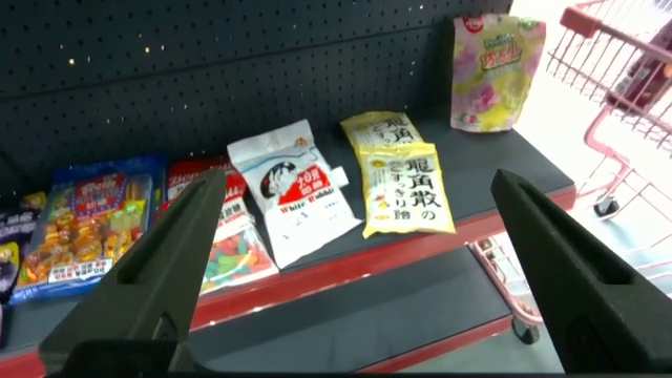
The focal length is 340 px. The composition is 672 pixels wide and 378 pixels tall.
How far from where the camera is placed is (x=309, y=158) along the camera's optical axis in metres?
0.55

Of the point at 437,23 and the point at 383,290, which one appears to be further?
the point at 383,290

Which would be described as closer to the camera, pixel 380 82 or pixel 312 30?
pixel 312 30

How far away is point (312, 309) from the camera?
84.3cm

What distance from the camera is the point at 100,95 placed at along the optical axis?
0.51m

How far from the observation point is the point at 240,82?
0.57 meters

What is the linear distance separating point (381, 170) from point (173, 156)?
0.38m

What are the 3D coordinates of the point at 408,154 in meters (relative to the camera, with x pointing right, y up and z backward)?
(0.125, 0.071, -0.600)

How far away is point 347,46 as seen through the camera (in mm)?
585

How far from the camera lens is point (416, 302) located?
0.85 meters

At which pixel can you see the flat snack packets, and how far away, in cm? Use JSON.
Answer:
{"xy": [399, 184], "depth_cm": 54.6}

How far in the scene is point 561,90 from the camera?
0.72 metres

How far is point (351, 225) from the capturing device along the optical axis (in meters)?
0.51

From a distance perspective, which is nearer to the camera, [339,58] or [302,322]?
[339,58]

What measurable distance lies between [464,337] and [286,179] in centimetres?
60.9

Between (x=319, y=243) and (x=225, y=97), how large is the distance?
298 millimetres

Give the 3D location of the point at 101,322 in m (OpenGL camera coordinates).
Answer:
(-0.046, -0.025, -0.066)

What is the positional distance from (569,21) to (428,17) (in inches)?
8.75
